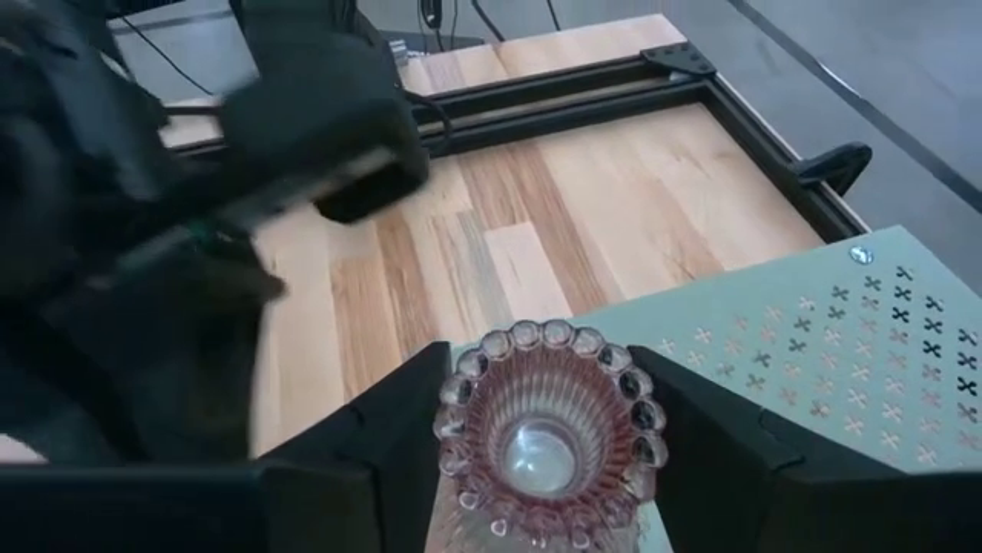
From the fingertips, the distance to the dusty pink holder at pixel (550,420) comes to 1.8 centimetres.
